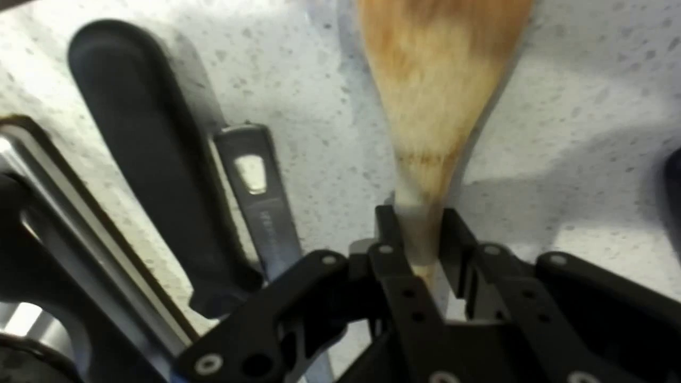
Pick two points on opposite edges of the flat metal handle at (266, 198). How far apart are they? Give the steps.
Physical span ≈ 2.1 cm
Opposite edges: (240, 208), (285, 192)
Span in pixels = sqrt((285 - 240)^2 + (208 - 192)^2) = 48 px
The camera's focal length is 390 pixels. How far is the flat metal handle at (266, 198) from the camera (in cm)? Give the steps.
Distance = focal length * physical span / span in pixels = 390 * 2.1 / 48 = 17.1 cm
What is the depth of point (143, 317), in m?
0.18
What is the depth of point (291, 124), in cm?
15.2
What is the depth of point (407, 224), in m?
0.16
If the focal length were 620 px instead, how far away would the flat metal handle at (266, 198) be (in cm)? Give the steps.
Distance = focal length * physical span / span in pixels = 620 * 2.1 / 48 = 27.1 cm
